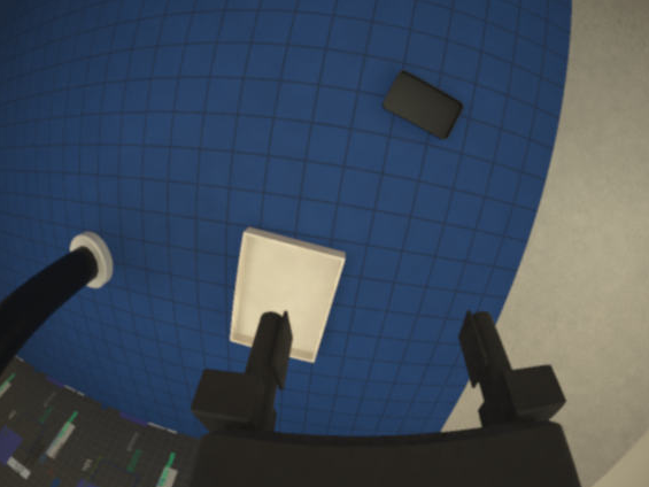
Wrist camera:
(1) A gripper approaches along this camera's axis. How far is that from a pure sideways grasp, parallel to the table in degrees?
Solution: Approx. 70 degrees.
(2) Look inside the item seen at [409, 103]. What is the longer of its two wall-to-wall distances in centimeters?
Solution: Approx. 8.0 cm.
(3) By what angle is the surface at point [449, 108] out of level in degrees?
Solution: Approx. 1 degree.
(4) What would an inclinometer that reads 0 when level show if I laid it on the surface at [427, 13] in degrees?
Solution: Approx. 0 degrees.
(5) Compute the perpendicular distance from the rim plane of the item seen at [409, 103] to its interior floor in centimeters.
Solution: Approx. 0.8 cm.
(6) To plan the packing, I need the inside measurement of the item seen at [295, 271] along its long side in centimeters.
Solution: Approx. 15.9 cm.
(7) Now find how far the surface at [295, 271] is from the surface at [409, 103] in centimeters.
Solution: Approx. 24.4 cm.
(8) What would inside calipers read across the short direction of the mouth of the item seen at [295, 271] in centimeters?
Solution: Approx. 11.7 cm.
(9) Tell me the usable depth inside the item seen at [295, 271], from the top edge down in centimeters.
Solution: Approx. 1.8 cm.
